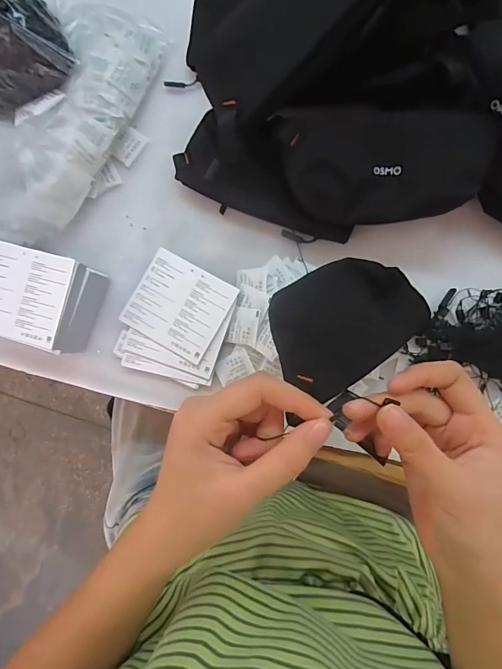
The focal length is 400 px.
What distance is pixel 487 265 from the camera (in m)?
0.415

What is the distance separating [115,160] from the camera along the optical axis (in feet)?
1.507

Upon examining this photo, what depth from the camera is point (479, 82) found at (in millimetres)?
342

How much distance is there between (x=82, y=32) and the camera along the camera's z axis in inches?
17.81

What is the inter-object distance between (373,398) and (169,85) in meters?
0.433

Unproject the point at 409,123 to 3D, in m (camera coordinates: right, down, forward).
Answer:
(0.143, -0.191, 0.360)

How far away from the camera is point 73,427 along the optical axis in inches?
50.31

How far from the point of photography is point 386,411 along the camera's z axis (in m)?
0.212

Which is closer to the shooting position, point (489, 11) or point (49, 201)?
point (489, 11)

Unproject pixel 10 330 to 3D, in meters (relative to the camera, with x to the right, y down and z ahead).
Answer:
(-0.235, -0.004, 0.391)

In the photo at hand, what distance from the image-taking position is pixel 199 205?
1.462 feet

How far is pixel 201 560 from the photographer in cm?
33.8

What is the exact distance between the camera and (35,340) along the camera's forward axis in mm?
390

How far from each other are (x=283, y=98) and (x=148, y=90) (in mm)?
198

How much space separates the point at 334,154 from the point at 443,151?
0.097 m

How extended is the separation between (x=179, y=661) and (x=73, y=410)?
1.190 meters

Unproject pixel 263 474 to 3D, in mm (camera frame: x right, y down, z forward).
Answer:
(7, 70, 200)

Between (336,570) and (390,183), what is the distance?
1.124 feet

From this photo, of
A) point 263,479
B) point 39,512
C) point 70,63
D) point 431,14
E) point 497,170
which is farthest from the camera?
point 39,512

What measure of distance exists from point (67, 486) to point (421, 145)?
1.347 meters

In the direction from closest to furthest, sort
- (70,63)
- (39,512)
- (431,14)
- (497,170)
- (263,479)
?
(263,479), (431,14), (497,170), (70,63), (39,512)

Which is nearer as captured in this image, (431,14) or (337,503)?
(431,14)
